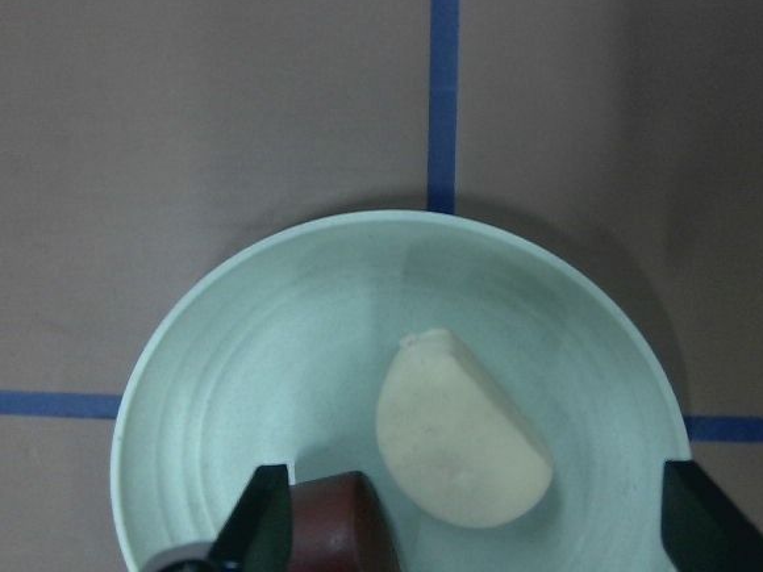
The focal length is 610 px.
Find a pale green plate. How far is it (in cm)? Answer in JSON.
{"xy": [261, 368], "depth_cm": 22.7}
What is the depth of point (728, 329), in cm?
22.1
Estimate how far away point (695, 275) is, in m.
0.219
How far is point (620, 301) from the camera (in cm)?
22.2
